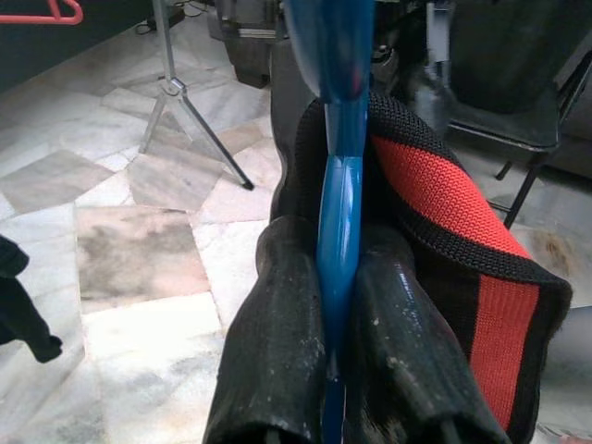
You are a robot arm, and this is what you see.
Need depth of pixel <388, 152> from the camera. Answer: 9.0 cm
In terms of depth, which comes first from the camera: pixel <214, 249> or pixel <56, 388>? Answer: Pixel <56, 388>
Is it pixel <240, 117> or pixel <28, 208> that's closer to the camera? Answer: Pixel <28, 208>
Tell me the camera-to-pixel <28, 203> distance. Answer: 107.9 cm
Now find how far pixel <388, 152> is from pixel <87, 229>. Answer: 111.4 cm
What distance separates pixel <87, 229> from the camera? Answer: 102.9 cm
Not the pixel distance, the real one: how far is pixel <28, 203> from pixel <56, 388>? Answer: 57.9 cm
